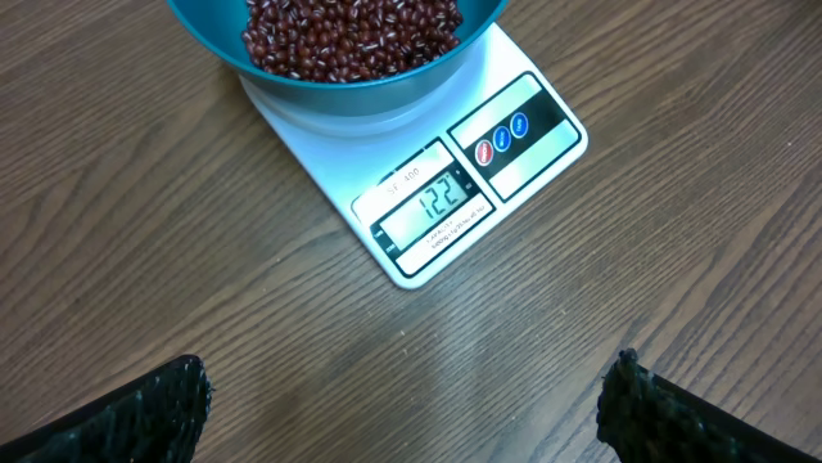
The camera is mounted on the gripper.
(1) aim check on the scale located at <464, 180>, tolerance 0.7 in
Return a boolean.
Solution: false
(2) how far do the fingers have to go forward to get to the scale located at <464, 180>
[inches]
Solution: 6.6 in
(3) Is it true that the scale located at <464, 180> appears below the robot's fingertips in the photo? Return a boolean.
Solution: false
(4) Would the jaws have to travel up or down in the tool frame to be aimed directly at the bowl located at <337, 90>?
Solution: up
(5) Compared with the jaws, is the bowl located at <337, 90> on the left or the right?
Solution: left
